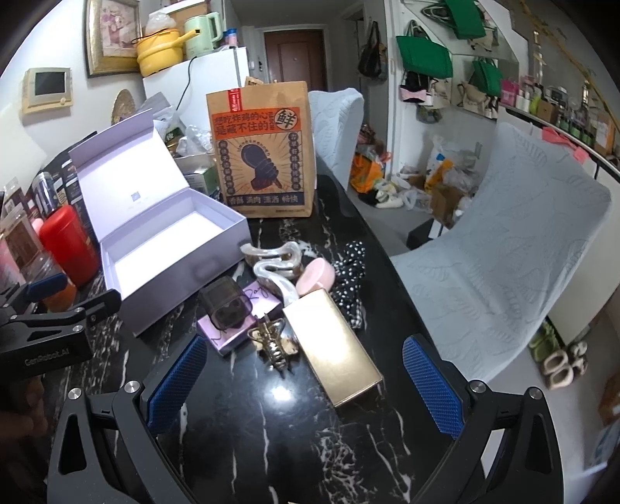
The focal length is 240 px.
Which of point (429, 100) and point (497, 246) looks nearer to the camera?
point (497, 246)

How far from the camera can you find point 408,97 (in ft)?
4.448

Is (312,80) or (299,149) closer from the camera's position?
(299,149)

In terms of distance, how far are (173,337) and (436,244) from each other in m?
0.767

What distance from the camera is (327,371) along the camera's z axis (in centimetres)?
17.7

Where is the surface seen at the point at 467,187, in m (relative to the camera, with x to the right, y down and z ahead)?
(1.202, -0.569, 1.402)

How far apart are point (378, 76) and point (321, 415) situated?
2.324m

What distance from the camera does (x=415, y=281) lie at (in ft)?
2.074

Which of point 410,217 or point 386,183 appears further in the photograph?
point 386,183

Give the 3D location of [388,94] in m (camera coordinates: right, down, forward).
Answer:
(0.662, -1.353, 1.464)

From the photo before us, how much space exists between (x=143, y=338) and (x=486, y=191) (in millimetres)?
877

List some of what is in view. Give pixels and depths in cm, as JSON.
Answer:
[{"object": "gold box", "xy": [337, 353], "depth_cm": 18.5}, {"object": "empty lilac box", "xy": [163, 248], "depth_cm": 38.3}, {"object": "smoky square case", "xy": [227, 306], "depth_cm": 22.0}, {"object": "brown paper bag", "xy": [264, 151], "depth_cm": 34.1}, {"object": "dotted scrunchie", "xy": [351, 279], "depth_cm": 24.8}, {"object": "pink round case", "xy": [316, 275], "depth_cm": 25.6}]

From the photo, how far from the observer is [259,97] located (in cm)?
27.7

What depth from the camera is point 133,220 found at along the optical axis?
0.370 meters

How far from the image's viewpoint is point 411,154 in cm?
182.6

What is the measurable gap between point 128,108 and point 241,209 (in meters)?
0.695

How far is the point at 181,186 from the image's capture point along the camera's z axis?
1.405 ft

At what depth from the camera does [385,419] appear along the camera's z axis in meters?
0.174
